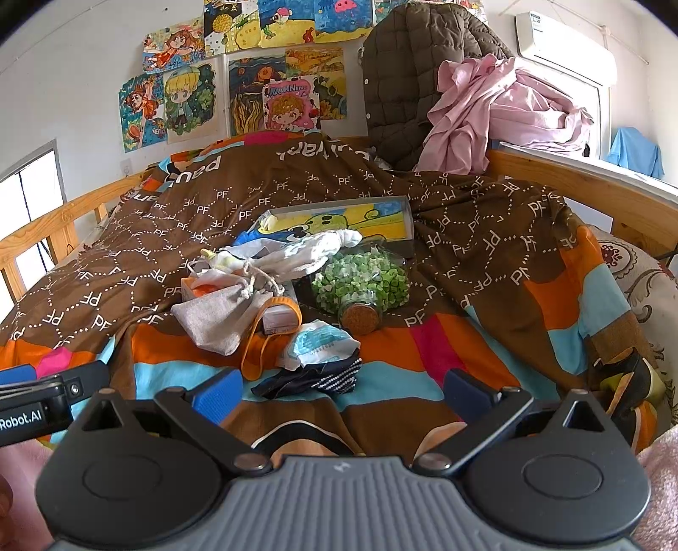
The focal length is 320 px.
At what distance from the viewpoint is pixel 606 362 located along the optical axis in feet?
0.75

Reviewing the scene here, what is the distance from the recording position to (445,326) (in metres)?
0.35

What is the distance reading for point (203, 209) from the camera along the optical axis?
30.31 inches

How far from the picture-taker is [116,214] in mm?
740

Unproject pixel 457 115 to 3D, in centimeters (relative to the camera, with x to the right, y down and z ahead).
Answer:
(27.8, -43.6, 63.8)

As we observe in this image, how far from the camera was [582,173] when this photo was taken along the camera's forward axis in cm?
38.6

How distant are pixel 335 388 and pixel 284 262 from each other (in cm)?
18.3

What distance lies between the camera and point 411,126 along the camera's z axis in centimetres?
88.1

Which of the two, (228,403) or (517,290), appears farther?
(517,290)

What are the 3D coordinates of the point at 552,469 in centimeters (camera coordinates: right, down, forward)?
(4.2, 3.5, 4.5)

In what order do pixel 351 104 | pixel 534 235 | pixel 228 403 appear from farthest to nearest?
1. pixel 351 104
2. pixel 534 235
3. pixel 228 403

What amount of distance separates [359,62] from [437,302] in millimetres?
1274

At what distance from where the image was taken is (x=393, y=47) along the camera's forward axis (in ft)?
2.68

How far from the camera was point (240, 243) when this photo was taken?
632mm

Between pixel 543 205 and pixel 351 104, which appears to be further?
pixel 351 104

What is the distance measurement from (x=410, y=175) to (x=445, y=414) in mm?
675

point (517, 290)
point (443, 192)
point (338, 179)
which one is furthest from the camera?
point (338, 179)

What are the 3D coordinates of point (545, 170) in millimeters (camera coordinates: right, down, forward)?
(386, -238, 476)

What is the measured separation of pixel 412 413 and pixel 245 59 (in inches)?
58.49

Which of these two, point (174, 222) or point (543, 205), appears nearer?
point (543, 205)

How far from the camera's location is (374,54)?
88.8cm

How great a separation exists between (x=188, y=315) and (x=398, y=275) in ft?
0.92

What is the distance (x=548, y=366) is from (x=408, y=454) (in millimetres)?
157
